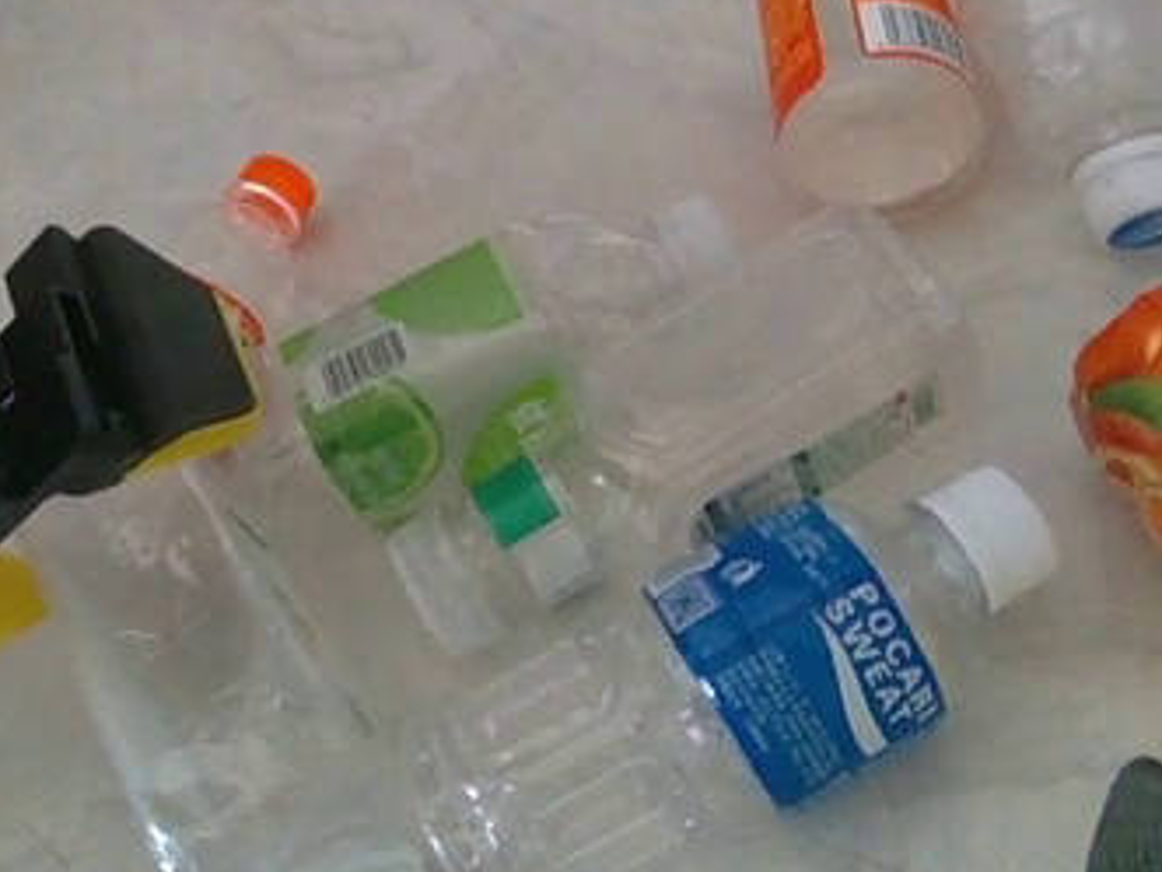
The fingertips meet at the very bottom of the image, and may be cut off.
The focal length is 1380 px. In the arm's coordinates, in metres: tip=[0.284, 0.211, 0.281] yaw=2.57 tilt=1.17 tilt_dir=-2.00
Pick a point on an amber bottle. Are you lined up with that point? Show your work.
Amber bottle: pixel (869, 26)
Where the gripper would land, going straight down: below the picture
Offset right in the picture ≈ 0.077 m
Offset up in the picture ≈ 0.289 m
Picture right, in the arm's axes = (cos(yaw), sin(yaw)) = (cos(2.57), sin(2.57)) = (-0.841, 0.541)
Picture up, in the arm's axes = (-sin(yaw), cos(yaw)) = (-0.541, -0.841)
Move = offset right * picture right + offset up * picture up = 0.077 * (-0.841, 0.541) + 0.289 * (-0.541, -0.841) = (-0.221, -0.201) m
Target = tip + move = (0.284, 0.211) + (-0.221, -0.201) = (0.063, 0.010) m
Distance to move = sqrt((-0.221)^2 + (-0.201)^2) = 0.299 m
Lined up (within 0.02 m)? 0.299 >= 0.02, so no
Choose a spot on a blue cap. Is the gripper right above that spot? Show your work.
Blue cap: pixel (1051, 1)
Where the gripper would land, going straight down: below the picture
Offset right in the picture ≈ 0.127 m
Offset up in the picture ≈ 0.287 m
Picture right, in the arm's axes = (cos(yaw), sin(yaw)) = (cos(2.57), sin(2.57)) = (-0.841, 0.541)
Picture up, in the arm's axes = (-sin(yaw), cos(yaw)) = (-0.541, -0.841)
Move = offset right * picture right + offset up * picture up = 0.127 * (-0.841, 0.541) + 0.287 * (-0.541, -0.841) = (-0.262, -0.173) m
Target = tip + move = (0.284, 0.211) + (-0.262, -0.173) = (0.022, 0.038) m
Distance to move = sqrt((-0.262)^2 + (-0.173)^2) = 0.314 m
Lined up (within 0.02 m)? 0.314 >= 0.02, so no
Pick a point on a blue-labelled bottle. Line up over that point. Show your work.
Blue-labelled bottle: pixel (796, 656)
Where the gripper would land, going straight down: below the picture
Offset right in the picture ≈ 0.019 m
Offset up in the picture ≈ 0.105 m
Picture right, in the arm's axes = (cos(yaw), sin(yaw)) = (cos(2.57), sin(2.57)) = (-0.841, 0.541)
Picture up, in the arm's axes = (-sin(yaw), cos(yaw)) = (-0.541, -0.841)
Move = offset right * picture right + offset up * picture up = 0.019 * (-0.841, 0.541) + 0.105 * (-0.541, -0.841) = (-0.073, -0.078) m
Target = tip + move = (0.284, 0.211) + (-0.073, -0.078) = (0.211, 0.133) m
Distance to move = sqrt((-0.073)^2 + (-0.078)^2) = 0.107 m
Already lined up (within 0.02 m)? 0.107 >= 0.02, so no
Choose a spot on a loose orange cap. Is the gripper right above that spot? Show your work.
Loose orange cap: pixel (281, 201)
Where the gripper would land, going straight down: below the picture
Offset right in the picture ≈ -0.129 m
Offset up in the picture ≈ 0.327 m
Picture right, in the arm's axes = (cos(yaw), sin(yaw)) = (cos(2.57), sin(2.57)) = (-0.841, 0.541)
Picture up, in the arm's axes = (-sin(yaw), cos(yaw)) = (-0.541, -0.841)
Move = offset right * picture right + offset up * picture up = -0.129 * (-0.841, 0.541) + 0.327 * (-0.541, -0.841) = (-0.068, -0.345) m
Target = tip + move = (0.284, 0.211) + (-0.068, -0.345) = (0.216, -0.134) m
Distance to move = sqrt((-0.068)^2 + (-0.345)^2) = 0.352 m
Lined up (within 0.02 m)? 0.352 >= 0.02, so no
